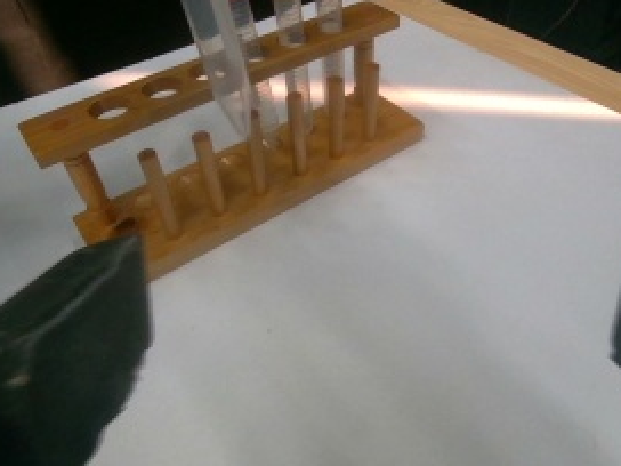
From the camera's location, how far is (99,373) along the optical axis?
72 mm

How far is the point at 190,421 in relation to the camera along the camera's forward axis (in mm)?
235

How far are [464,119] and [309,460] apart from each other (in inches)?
11.04

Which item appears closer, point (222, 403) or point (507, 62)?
point (222, 403)

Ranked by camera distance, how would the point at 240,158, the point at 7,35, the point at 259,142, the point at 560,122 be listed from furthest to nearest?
the point at 7,35 > the point at 560,122 > the point at 240,158 > the point at 259,142

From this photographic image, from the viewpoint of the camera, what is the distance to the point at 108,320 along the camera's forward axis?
7.4 cm

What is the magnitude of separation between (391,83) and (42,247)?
299mm

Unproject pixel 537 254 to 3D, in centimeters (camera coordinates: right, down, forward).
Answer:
(13.5, 1.3, 28.8)

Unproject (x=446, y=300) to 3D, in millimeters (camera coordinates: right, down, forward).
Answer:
(75, 37, 271)

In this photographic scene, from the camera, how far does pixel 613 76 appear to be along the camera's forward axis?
0.46 m

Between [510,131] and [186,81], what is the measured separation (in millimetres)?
241

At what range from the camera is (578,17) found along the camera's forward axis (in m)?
1.36

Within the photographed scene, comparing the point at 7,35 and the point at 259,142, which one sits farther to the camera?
the point at 7,35

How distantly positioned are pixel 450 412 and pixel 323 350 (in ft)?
0.23

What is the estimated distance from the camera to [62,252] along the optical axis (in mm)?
316

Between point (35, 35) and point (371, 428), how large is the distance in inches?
44.93

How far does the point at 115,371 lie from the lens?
0.250 feet

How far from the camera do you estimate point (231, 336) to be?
0.869 feet

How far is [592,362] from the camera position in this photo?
239mm

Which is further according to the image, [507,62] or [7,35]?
[7,35]

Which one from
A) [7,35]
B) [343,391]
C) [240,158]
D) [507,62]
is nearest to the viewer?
[343,391]

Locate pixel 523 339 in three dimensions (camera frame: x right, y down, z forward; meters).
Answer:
(0.110, 0.055, 0.251)

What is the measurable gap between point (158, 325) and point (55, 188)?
0.510 ft
